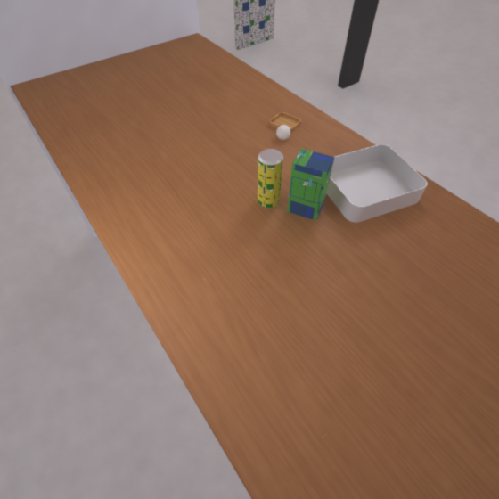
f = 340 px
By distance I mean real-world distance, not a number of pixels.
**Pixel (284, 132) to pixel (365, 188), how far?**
0.28 m

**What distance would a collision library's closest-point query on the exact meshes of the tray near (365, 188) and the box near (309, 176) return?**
0.03 m

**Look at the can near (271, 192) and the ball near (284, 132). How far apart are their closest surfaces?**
0.21 m

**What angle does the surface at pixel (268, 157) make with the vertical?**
89 deg

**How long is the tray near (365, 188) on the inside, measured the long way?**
0.20 m

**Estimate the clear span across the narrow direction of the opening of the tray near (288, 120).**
0.06 m

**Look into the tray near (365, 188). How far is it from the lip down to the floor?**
0.05 m

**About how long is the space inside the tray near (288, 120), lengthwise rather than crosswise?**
0.07 m

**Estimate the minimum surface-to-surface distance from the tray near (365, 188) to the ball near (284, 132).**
0.16 m

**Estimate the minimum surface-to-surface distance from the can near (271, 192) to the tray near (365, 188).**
0.12 m

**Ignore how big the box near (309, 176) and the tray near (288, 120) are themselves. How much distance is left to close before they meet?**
0.26 m

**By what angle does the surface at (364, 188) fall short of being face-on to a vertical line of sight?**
0 deg

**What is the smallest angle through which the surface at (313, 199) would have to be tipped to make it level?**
90 deg

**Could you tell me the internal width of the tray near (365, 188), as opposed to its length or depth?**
0.17 m

